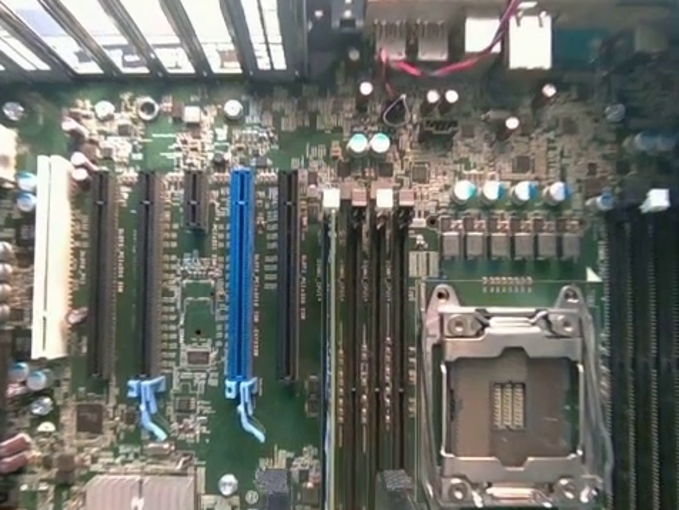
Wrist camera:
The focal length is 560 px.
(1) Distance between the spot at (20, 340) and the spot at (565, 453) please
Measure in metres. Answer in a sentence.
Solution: A string stretched from the spot at (20, 340) to the spot at (565, 453) would measure 0.241 metres.
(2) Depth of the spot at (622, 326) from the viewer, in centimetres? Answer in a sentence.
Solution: The camera sees the spot at (622, 326) at a depth of 24.9 centimetres.
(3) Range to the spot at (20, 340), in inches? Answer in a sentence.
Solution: The estimated depth of the spot at (20, 340) from the camera is 9.3 inches.
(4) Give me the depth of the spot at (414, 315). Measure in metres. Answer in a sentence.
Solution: The spot at (414, 315) appears at a camera distance of 0.246 metres.
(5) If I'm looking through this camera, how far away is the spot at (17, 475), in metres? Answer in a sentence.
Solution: The distance from the camera to the spot at (17, 475) is 0.234 metres.
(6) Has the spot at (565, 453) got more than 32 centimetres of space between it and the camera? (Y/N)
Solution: N.
